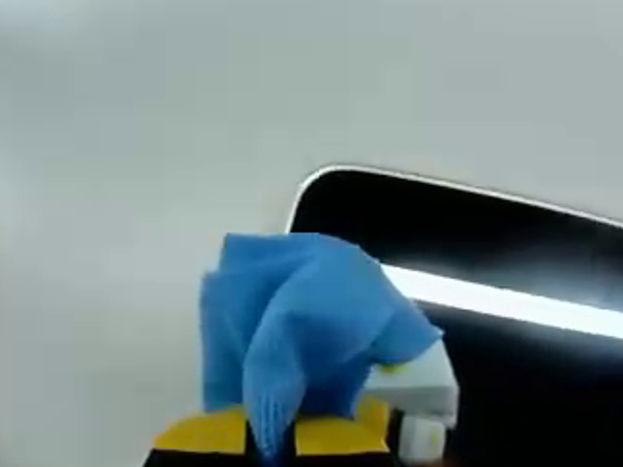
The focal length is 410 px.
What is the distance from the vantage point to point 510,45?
157 millimetres

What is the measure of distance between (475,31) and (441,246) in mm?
106

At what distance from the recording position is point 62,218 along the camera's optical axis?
177 mm

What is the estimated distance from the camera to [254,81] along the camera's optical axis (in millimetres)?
176

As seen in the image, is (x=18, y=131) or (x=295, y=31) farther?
(x=18, y=131)

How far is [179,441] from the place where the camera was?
0.272 feet

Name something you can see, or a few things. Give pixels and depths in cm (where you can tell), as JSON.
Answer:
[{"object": "bunched blue cleaning cloth", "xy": [300, 314], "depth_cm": 10.3}, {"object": "white table", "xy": [191, 27], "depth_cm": 19.7}, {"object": "dark rectangular mirror", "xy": [552, 410]}]

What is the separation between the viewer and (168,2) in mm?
210

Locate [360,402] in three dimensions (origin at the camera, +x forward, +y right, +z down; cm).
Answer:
(10.2, 1.4, 4.5)

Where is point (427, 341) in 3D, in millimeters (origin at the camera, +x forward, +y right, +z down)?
(112, 34, 31)

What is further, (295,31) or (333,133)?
(295,31)

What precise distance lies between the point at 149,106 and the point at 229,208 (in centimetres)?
7.7

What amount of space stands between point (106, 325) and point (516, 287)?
0.162 meters

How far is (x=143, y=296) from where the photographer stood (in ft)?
0.513

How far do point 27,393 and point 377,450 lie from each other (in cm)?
17.3

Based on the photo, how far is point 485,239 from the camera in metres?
0.134

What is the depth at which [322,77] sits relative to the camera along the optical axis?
17.0 centimetres

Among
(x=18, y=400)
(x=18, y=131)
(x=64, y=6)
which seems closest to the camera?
(x=18, y=400)
